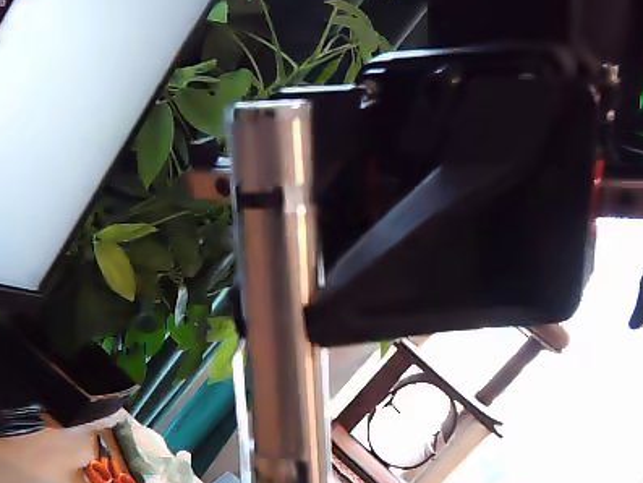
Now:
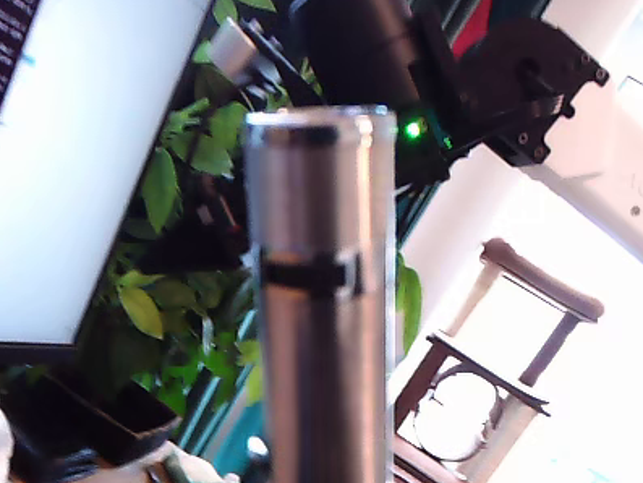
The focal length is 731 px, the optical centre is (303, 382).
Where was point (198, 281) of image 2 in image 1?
[179, 247]
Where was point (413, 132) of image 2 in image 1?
hidden
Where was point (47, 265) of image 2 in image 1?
[23, 202]
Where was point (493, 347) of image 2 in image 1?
[454, 362]
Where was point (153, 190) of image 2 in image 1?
[147, 144]
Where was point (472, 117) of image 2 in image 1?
moved
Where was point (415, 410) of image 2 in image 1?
[371, 413]
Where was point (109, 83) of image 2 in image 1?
[119, 19]
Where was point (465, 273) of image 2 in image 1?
hidden
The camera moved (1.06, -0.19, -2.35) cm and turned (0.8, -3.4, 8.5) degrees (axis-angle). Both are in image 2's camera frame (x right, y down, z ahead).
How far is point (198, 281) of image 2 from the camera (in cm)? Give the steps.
Match in image 1: (179, 247)
Lens distortion: small
Without the rotation = (179, 247) rotated by (-0.8, 3.4, -8.5) degrees = (206, 275)
Disparity in x = 206 - 198 = 8 px, too small to triangulate
Depth ≈ 69.4 cm
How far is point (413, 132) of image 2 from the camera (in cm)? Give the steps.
Match in image 1: hidden, so can't triangulate
Depth ≈ 41.9 cm
